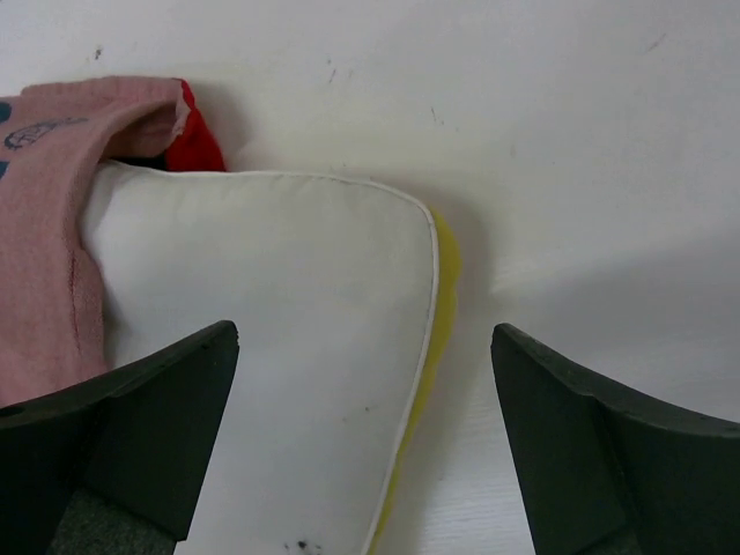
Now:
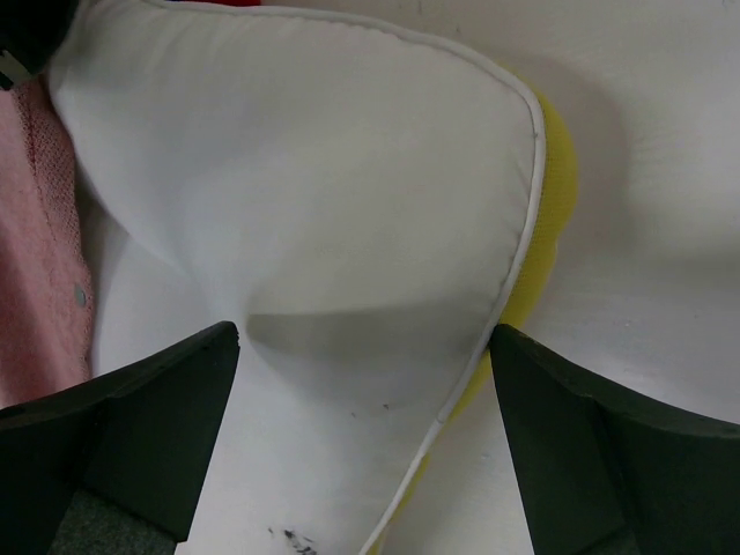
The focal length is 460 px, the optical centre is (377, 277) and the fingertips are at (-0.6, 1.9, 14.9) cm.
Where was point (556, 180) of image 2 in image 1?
[446, 253]
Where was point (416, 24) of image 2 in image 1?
[351, 173]
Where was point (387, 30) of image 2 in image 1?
[334, 179]
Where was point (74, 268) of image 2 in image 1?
[94, 368]
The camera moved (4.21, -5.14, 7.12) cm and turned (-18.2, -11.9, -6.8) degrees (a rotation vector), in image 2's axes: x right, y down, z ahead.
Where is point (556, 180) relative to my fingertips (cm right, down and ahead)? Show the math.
Match in image 1: (446, 253)
Lens distortion: small
Without the rotation = (446, 253) rotated by (18.2, 11.9, 6.8) degrees = (570, 108)
Disparity in y = 108 − 180 = -72 px
Pixels from centre = 108 − 277 = -169 px
Depth = (focal length × move down − pixels from centre × move ahead) / disparity = (460 × (-5.14) − (-169) × 7.12) / (-72) = (-2364.4 − (-1203.28)) / (-72) = -1161.12 / (-72) = 16.1 cm
Right of the camera = (x − centre x) × depth / focal length = (556 − 377) × 16.1 / 460 = 6.3 cm
Down from the camera = (y − centre y) × depth / focal length = (180 − 277) × 16.1 / 460 = -3.4 cm
Offset = (right, down, depth) − fingertips = (6.3, -3.4, 16.1) − (-0.6, 1.9, 14.9) = (6.9, -5.3, 1.2) cm
If I closed now, would that point be between the fingertips? no
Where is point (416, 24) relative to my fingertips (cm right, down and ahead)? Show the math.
Match in image 1: (351, 173)
Lens distortion: small
Without the rotation = (351, 173) rotated by (18.2, 11.9, 6.8) degrees = (475, 2)
Disparity in x = 475 − 416 = 59 px
Pixels from centre = 475 − 377 = 98 px
Depth = (focal length × move right − pixels from centre × move ahead) / disparity = (460 × 4.21 − 98 × 7.12) / 59 = (1936.6 − 697.76) / 59 = 1238.84 / 59 = 21.0 cm
Right of the camera ≈ 1.8 cm
Down from the camera ≈ -11.7 cm
Offset = (right, down, depth) − fingertips = (1.8, -11.7, 21.0) − (-0.6, 1.9, 14.9) = (2.4, -13.6, 6.1) cm
If I closed now, would that point be between the fingertips? no
